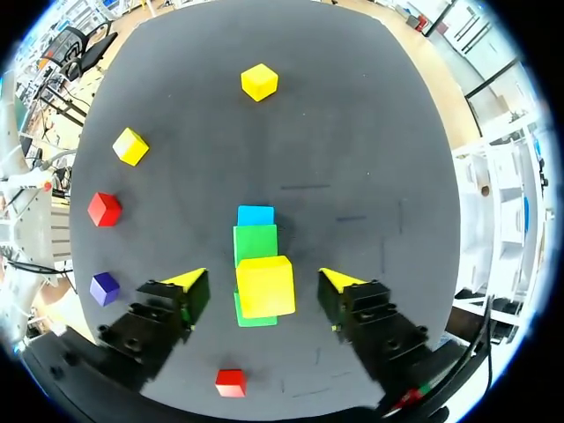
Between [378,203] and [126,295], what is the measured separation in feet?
1.09

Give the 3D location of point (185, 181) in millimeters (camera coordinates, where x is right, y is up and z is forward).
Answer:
(-90, 25, 183)

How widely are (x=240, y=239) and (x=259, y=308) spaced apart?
4.9 cm

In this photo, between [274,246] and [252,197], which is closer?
[274,246]

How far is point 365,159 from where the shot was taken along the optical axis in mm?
194

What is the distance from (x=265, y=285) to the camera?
93mm

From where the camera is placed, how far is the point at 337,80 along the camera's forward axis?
0.667 feet

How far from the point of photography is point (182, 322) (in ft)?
0.20

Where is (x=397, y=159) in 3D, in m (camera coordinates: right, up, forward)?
(0.164, 0.059, 0.196)

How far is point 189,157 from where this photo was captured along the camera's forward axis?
0.609ft

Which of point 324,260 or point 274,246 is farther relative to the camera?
point 324,260

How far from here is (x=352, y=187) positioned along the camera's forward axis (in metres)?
0.19

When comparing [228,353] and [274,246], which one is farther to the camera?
[228,353]

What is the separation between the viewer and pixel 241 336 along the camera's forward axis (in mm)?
169

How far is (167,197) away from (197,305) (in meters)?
0.14

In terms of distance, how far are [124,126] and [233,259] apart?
0.24 m

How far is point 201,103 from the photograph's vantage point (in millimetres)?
192

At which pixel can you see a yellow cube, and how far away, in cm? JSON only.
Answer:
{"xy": [264, 285], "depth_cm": 9.3}
